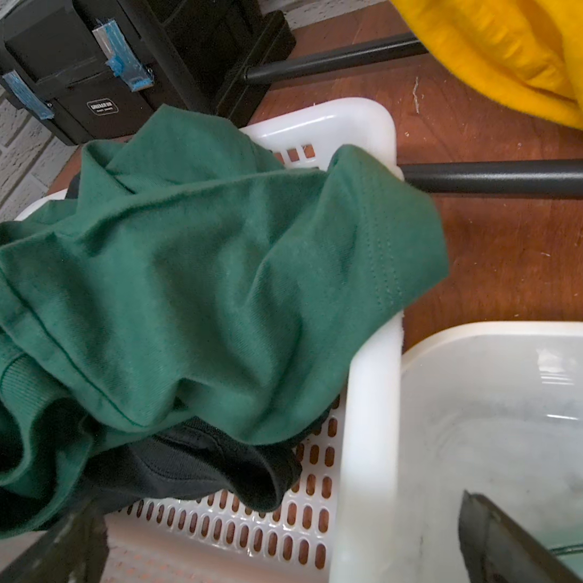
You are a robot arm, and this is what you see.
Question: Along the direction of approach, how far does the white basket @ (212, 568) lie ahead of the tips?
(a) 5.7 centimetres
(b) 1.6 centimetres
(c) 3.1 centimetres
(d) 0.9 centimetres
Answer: a

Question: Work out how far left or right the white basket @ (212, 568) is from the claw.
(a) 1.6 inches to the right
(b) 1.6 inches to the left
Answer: b

